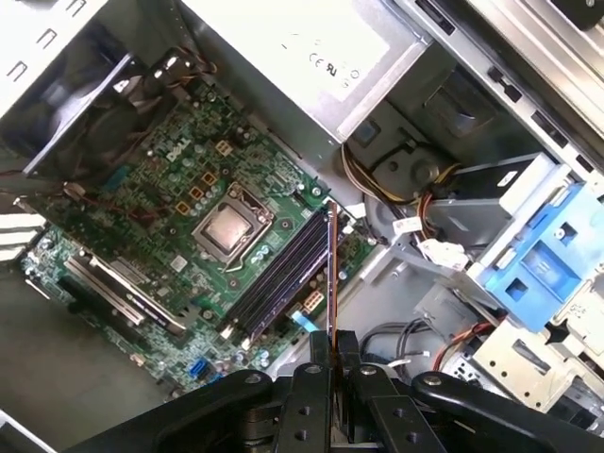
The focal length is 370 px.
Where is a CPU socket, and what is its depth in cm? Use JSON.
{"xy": [240, 219], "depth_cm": 35.0}
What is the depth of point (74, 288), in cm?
34.1
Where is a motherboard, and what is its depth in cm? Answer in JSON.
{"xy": [192, 259], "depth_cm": 35.4}
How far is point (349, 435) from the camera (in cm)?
11.6
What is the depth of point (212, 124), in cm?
34.8
